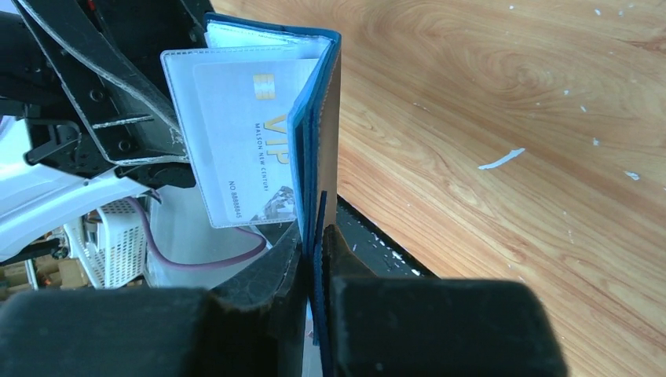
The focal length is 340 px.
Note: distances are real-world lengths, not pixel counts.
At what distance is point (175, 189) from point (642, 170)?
2.244 ft

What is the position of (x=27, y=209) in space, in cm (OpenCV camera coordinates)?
(-31.5, 2.4, 34.8)

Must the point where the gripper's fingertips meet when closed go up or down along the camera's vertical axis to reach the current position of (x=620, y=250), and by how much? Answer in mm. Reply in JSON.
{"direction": "down", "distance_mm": 20}

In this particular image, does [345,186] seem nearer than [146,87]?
No

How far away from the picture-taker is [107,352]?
0.03 m

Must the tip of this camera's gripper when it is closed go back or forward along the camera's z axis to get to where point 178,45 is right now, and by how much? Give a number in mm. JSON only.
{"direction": "forward", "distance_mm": 61}

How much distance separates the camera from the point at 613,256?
201 mm

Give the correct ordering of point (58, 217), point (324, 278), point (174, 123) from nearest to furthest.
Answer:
1. point (324, 278)
2. point (174, 123)
3. point (58, 217)

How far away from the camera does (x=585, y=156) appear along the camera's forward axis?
205 millimetres

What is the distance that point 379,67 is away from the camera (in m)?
0.30

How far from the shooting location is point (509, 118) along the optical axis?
232mm

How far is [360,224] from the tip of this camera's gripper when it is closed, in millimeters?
196

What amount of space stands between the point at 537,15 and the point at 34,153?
1.323 ft

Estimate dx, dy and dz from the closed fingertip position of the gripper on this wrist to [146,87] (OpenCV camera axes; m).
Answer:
(-0.081, -0.065, 0.009)

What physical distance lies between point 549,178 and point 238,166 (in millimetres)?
197

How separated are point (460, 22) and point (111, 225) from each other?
0.77m

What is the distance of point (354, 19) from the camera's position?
0.32 m

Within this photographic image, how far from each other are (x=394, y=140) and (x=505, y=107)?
9.4cm

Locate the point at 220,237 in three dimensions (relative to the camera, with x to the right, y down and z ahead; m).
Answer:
(-0.181, 0.085, 0.558)

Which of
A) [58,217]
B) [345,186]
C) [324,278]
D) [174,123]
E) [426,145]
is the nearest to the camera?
[324,278]

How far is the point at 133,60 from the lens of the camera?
0.20 metres

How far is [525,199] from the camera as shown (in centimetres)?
23.1

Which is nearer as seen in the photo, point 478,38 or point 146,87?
point 146,87

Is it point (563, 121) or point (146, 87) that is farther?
point (563, 121)

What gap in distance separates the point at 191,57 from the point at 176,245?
663mm

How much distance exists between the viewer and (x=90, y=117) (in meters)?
0.18

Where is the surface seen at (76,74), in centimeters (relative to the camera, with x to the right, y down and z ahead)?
(-13.3, -5.9, 17.5)
